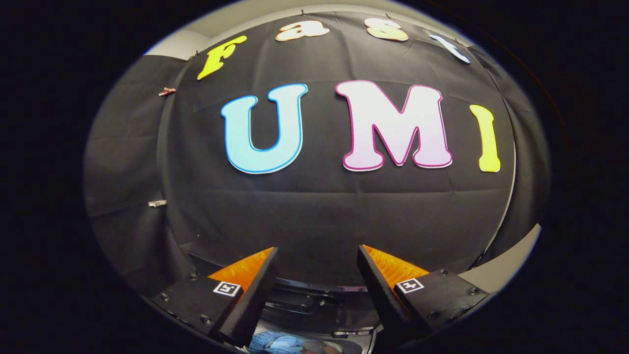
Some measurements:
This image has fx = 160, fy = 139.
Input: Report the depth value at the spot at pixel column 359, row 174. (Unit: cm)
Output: About 47.9 centimeters.
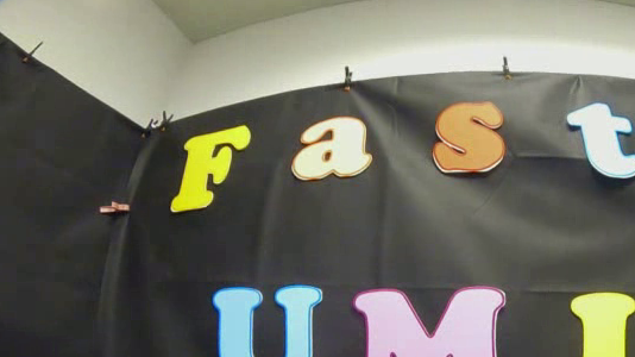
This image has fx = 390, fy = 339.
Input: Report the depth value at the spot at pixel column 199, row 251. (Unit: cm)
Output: About 119.0 centimeters.
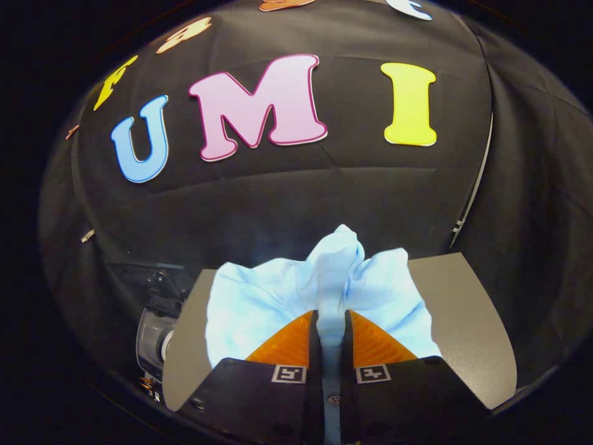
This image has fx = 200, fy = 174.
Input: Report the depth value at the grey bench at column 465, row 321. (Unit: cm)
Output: About 13.6 centimeters.
